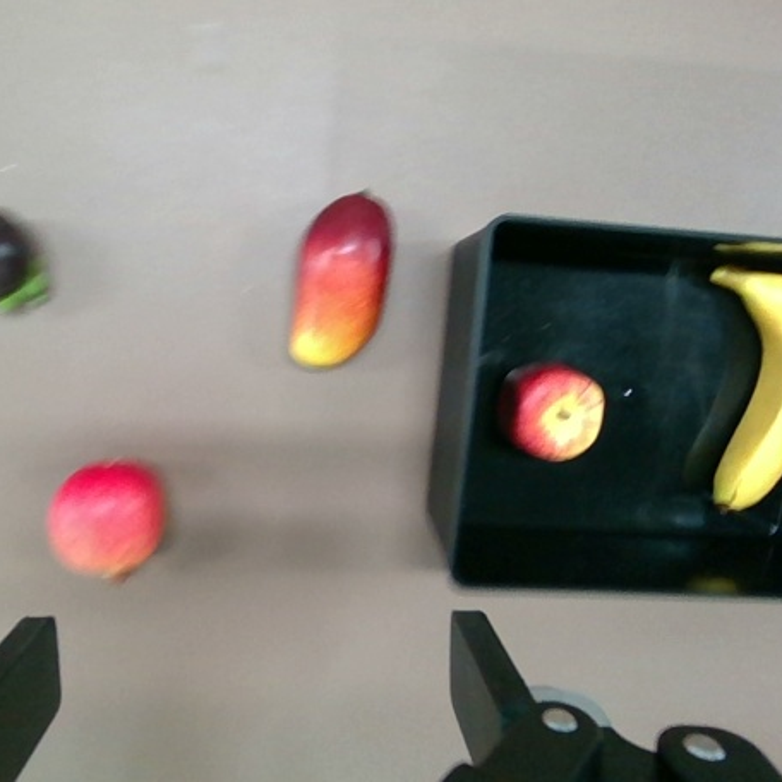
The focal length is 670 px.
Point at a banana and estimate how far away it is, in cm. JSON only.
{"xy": [774, 388], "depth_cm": 51.2}
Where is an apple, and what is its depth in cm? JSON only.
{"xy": [554, 412], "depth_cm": 45.6}
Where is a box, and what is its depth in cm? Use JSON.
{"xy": [458, 421], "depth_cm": 43.9}
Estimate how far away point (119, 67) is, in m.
0.459
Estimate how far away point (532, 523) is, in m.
0.542
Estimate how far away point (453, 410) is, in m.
0.460
